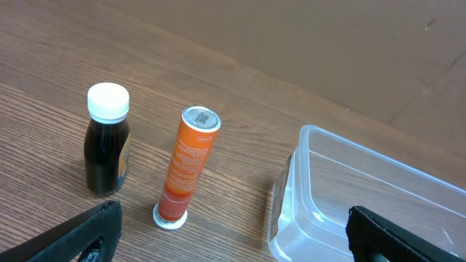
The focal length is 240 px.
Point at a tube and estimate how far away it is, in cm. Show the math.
Pixel: (188, 171)
Endpoints: (170, 164), (200, 173)
Apparent size = √((200 - 170)² + (173 - 164)²) = 31 px
True size ≈ 2.5 cm
Distance = focal length × true size / apparent size = 240 × 2.5 / 31 = 19.4 cm
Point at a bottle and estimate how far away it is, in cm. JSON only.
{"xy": [105, 141], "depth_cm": 19.0}
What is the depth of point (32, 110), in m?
0.284
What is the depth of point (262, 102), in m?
0.488
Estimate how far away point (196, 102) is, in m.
0.413
